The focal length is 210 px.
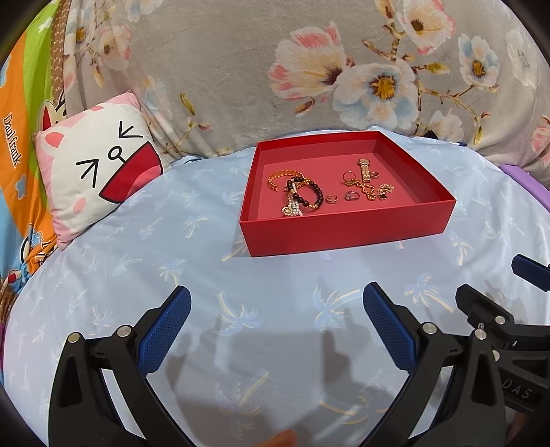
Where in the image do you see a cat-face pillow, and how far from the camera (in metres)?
(99, 171), 0.340 metres

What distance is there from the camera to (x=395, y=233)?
0.201 meters

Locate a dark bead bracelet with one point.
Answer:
[311, 194]

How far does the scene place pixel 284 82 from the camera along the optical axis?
400 millimetres

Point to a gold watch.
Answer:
[365, 168]

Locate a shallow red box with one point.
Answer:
(343,230)

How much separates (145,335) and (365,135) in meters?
0.429

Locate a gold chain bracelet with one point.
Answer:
(275, 176)

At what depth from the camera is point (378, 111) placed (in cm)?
41.5

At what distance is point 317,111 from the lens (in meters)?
0.447

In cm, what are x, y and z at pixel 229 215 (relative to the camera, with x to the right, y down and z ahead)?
(-6.6, -1.2, 30.0)

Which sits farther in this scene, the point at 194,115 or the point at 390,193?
the point at 194,115

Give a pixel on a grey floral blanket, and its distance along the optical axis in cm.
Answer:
(275, 69), 37.7 cm

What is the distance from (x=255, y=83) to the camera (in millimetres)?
406

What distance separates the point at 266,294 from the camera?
0.183 meters

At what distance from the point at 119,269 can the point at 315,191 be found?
0.995 feet

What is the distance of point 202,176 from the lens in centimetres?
40.5

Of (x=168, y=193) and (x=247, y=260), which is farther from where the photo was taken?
(x=168, y=193)

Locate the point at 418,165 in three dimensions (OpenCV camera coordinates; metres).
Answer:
(0.202, -0.081, 0.241)

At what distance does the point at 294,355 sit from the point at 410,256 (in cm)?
15.2

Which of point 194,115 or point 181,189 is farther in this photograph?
point 194,115

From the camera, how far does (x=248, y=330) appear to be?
15.4 cm

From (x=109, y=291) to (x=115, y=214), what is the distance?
0.256 metres
